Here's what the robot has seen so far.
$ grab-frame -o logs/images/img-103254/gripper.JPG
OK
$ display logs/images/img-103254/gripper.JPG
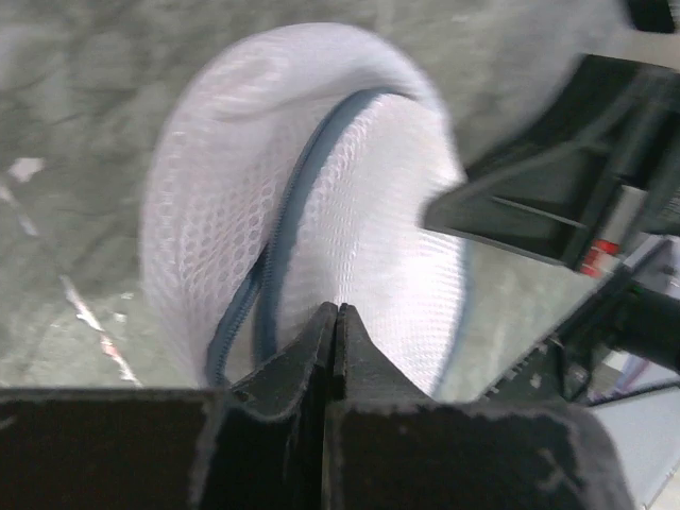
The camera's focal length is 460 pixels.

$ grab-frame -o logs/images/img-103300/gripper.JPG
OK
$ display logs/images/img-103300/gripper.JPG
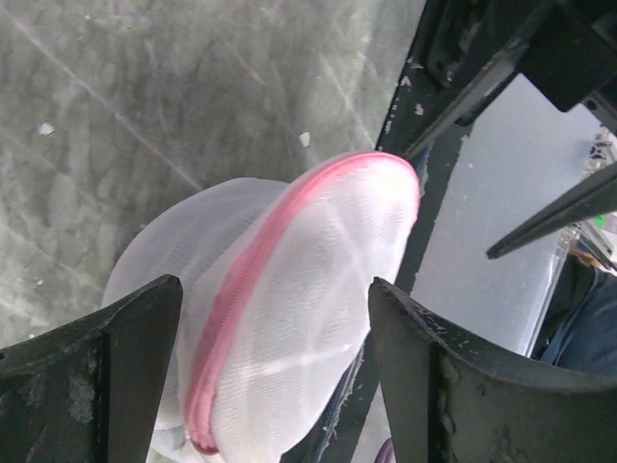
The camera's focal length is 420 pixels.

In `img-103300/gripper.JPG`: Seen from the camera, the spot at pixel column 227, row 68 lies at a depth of 242 mm.
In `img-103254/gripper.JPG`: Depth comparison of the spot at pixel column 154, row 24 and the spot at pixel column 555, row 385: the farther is the spot at pixel column 555, row 385.
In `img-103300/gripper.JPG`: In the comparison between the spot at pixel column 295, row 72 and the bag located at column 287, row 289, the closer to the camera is the bag located at column 287, row 289.
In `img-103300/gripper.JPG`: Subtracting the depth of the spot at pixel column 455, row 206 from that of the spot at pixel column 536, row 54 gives -239 mm.
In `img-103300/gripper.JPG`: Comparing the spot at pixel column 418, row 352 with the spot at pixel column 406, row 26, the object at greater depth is the spot at pixel column 406, row 26.
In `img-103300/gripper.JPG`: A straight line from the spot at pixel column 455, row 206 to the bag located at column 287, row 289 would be 339 mm long.
